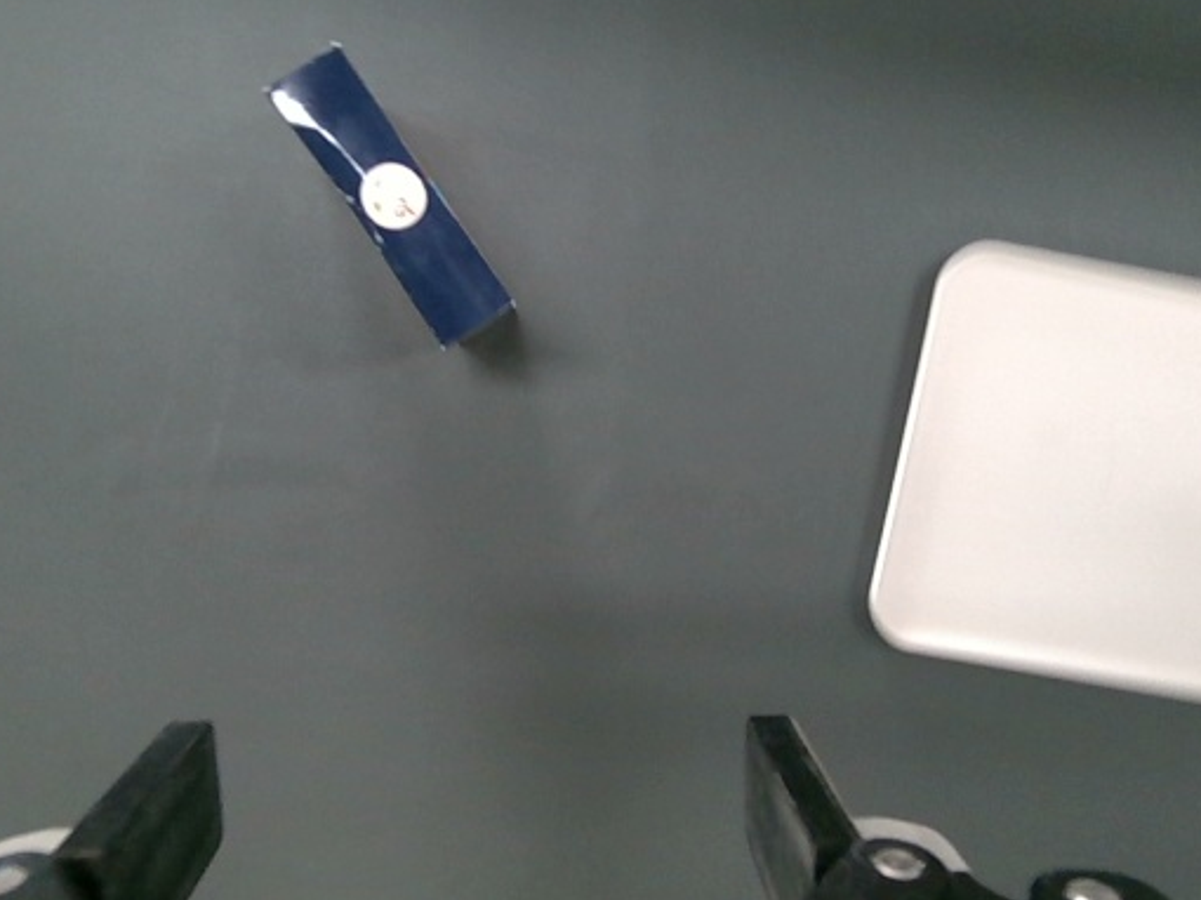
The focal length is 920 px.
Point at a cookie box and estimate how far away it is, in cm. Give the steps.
Location: (392, 196)
Endpoints: (301, 67), (481, 326)
Span in the image = √((481 − 301)² + (326 − 67)²) = 315 px
True span ≈ 15.6 cm
Distance = focal length × true span / span in the image = 920 × 15.6 / 315 = 45.6 cm
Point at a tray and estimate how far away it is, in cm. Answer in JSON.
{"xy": [1098, 474], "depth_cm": 60.6}
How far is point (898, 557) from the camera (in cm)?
60.4
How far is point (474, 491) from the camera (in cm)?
59.3
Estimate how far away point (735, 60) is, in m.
0.577
